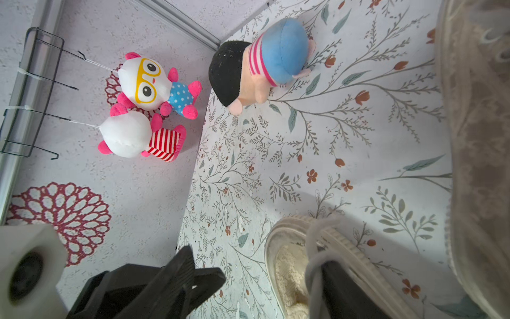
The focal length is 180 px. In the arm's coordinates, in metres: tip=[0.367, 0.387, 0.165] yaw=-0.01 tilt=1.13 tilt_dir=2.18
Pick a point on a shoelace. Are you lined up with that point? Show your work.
Shoelace: at (314, 265)
Going straight down, the gripper lands at: (363, 245)
Gap right in the image ≈ 0.020 m (measured parallel to the ground, though from here the point appears left of the landing spot)
Gap up in the image ≈ -0.004 m
Image right, in the arm's axes = (cos(yaw), sin(yaw)) = (cos(-0.01), sin(-0.01)) = (1.000, -0.010)
Image up, in the arm's axes = (-sin(yaw), cos(yaw)) = (0.010, 1.000)
Move = gap right × image right + gap up × image up = 0.020 × (1.000, -0.010) + (-0.004) × (0.010, 1.000) = (0.020, -0.004) m
New position = tip + move = (0.367, 0.387) + (0.020, -0.004) = (0.387, 0.383) m
Length of the move = √(0.020² + (-0.004)²) = 0.02040 m
Lined up (within 0.02 m)? 0.02040 ≥ 0.02, so no
